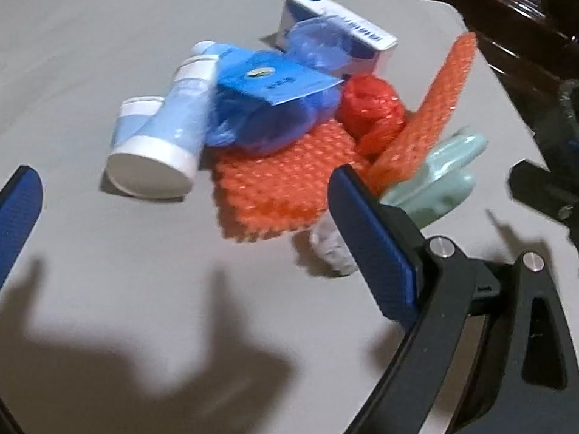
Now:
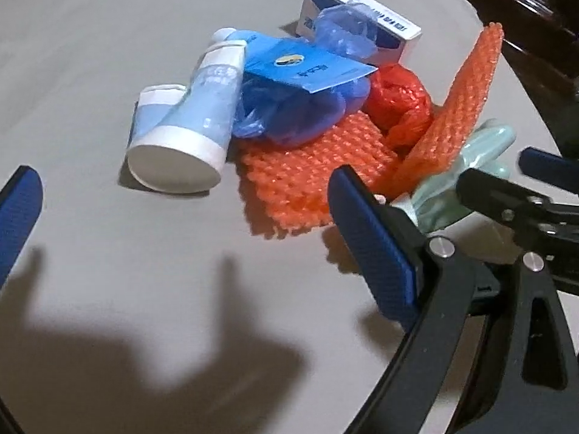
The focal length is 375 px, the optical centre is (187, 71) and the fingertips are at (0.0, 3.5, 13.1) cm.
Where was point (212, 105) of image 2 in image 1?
[184, 116]
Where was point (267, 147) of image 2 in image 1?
[239, 155]
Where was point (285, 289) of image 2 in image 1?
[270, 293]
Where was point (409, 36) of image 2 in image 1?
[383, 46]
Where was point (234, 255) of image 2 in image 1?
[223, 262]
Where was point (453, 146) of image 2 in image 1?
[417, 155]
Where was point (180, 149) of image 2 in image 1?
[154, 157]
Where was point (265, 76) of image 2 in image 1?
[236, 89]
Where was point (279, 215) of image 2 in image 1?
[248, 220]
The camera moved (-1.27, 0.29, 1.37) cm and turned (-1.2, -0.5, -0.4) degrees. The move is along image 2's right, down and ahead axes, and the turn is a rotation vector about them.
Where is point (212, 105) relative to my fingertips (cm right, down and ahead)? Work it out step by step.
Match in image 1: (184, 116)
Lens distortion: small
With the camera's turn undone = (184, 116) rotated by (1.2, 0.5, 0.4) degrees = (187, 108)
Shift in x = 187 − 212 = -25 px
Pixels from centre = 187 − 187 = 0 px
Depth = (focal length × move right − pixels from centre × move ahead) ÷ shift = (375 × (-1.27) − 0 × 1.37) ÷ (-25) = (-476.25 − 0) ÷ (-25) = -476.25 ÷ (-25) = 19.1 cm
Right of the camera = (x − centre x) × depth ÷ focal length = (212 − 187) × 19.1 ÷ 375 = 1.3 cm
Down from the camera = (y − centre y) × depth ÷ focal length = (105 − 71) × 19.1 ÷ 375 = 1.7 cm
From the fingertips = (right, down, depth) − fingertips = (1.3, 1.7, 19.1) − (0.0, 3.5, 13.1) = (1.3, -1.8, 6.0) cm
Between the fingers? no
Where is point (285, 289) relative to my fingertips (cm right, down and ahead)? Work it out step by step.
Match in image 1: (270, 293)
Lens distortion: too large to triangulate
Depth ≈ 15.9 cm
Right of the camera ≈ 4.9 cm
Down from the camera ≈ 10.8 cm
From the fingertips = (right, down, depth) − fingertips = (4.9, 10.8, 15.9) − (0.0, 3.5, 13.1) = (4.9, 7.3, 2.8) cm
Between the fingers? no
